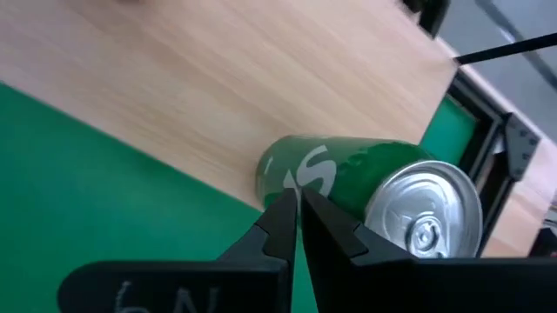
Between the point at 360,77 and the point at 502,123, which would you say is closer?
the point at 360,77

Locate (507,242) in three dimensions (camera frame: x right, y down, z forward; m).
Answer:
(0.299, 0.113, 0.363)

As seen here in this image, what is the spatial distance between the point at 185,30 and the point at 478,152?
0.326 meters

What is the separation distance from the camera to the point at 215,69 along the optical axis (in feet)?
0.629

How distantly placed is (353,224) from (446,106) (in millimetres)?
302

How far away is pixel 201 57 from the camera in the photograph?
188 mm

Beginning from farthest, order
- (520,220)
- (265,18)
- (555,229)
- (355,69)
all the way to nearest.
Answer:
(555,229) > (520,220) > (355,69) > (265,18)

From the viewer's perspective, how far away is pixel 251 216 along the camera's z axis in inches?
10.14

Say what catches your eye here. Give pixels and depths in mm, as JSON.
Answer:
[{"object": "green Sprite can", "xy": [349, 177], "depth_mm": 117}]

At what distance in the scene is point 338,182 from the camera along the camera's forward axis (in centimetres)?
12.1

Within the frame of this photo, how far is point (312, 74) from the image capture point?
0.213m

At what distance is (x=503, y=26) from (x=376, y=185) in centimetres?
184.5

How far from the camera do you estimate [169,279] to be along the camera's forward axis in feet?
0.117

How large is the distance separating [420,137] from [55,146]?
0.294 meters

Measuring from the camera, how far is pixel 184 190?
0.781 feet

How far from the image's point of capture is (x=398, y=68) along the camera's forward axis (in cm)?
23.6

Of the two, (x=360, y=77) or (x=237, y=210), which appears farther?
(x=237, y=210)

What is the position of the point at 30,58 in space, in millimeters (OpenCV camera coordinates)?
(-141, -55, 160)
